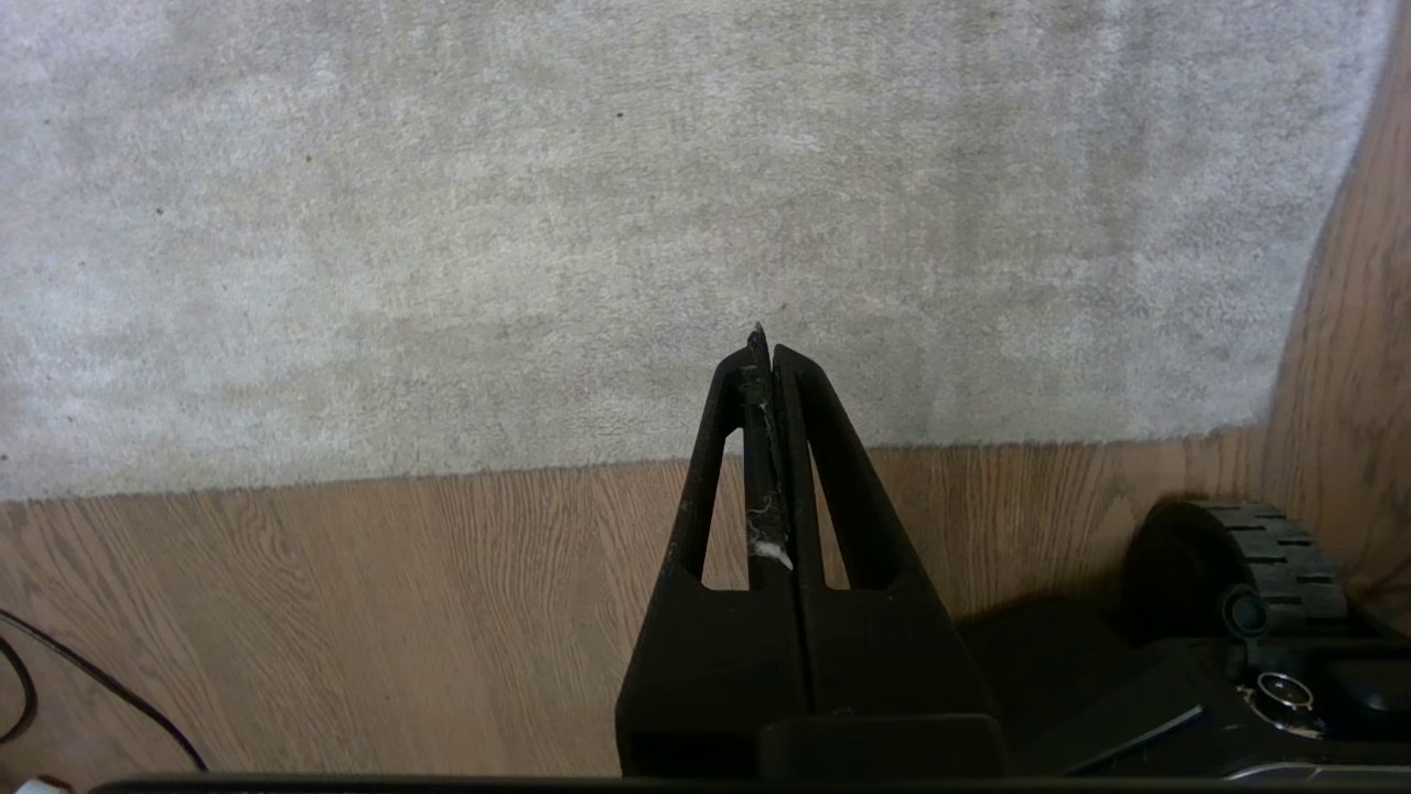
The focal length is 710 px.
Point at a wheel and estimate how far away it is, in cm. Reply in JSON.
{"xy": [1217, 549], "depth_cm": 45.5}
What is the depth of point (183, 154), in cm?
45.2
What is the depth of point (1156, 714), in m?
0.354
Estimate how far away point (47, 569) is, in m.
0.634
